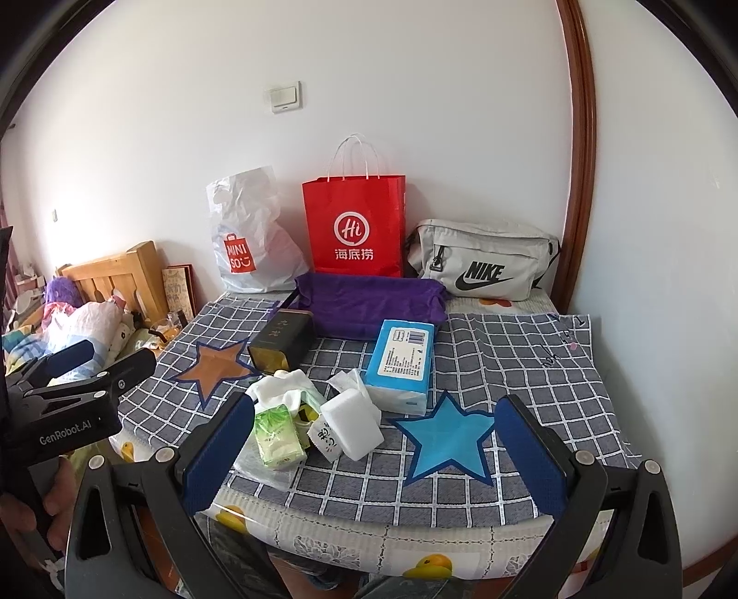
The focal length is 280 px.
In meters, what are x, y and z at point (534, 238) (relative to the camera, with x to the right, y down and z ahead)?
(0.385, -0.182, 0.595)

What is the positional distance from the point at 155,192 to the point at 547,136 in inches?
51.26

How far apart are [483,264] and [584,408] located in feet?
1.281

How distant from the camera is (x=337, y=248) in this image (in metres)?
0.683

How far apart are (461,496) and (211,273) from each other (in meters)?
1.012

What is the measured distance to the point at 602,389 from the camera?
1.242 feet

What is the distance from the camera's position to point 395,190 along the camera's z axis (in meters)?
0.588

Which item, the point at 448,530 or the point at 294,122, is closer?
the point at 448,530

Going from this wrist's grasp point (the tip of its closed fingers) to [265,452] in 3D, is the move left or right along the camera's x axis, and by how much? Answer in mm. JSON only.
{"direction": "left", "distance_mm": 135}

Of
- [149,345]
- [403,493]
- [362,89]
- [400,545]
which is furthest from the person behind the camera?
[149,345]

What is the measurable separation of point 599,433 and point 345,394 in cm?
39.1

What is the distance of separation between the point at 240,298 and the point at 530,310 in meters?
0.741

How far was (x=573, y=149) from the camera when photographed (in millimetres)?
540

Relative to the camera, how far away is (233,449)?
0.280 feet

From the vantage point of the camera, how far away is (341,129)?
62.4 cm

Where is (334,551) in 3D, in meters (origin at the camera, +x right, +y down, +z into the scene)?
(-0.045, 0.264, 0.231)

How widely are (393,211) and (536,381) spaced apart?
463 mm

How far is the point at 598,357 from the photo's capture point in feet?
1.814

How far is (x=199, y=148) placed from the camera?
0.667 meters

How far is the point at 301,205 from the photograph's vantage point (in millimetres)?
747

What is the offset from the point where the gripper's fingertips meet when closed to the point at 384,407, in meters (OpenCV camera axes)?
(0.012, 0.100, 0.269)

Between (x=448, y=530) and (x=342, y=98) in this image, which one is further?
(x=342, y=98)

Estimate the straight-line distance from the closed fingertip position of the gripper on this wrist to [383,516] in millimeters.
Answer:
235

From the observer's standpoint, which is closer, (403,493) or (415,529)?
(415,529)

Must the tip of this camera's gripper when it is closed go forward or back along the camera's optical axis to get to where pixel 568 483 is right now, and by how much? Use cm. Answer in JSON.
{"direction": "back", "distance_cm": 7.4}

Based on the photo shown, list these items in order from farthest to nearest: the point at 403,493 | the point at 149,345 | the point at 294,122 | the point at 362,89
1. the point at 149,345
2. the point at 294,122
3. the point at 362,89
4. the point at 403,493

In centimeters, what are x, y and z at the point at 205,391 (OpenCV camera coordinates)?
(-30.1, 13.7, 42.4)
